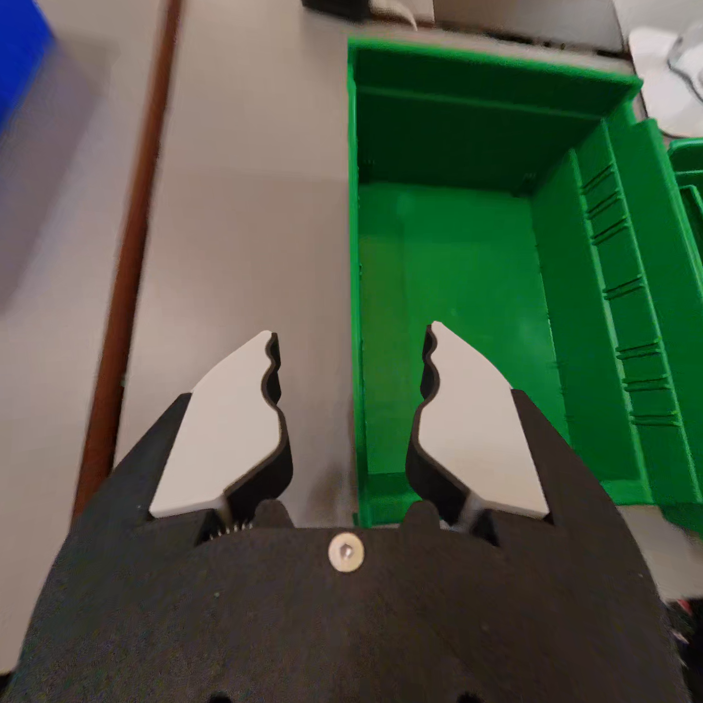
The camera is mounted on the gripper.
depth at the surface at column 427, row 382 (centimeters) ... 10
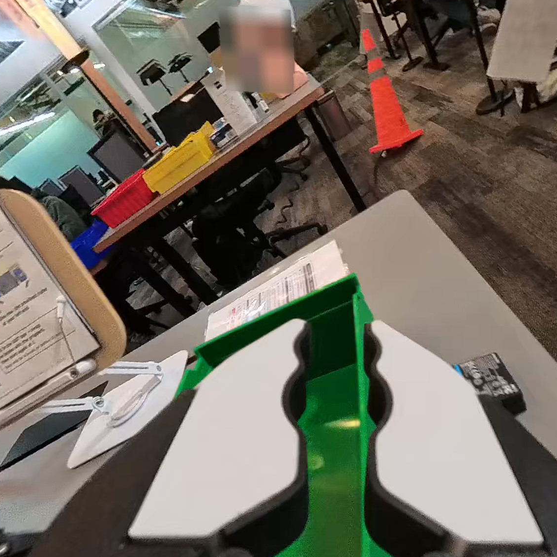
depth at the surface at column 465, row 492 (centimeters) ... 6
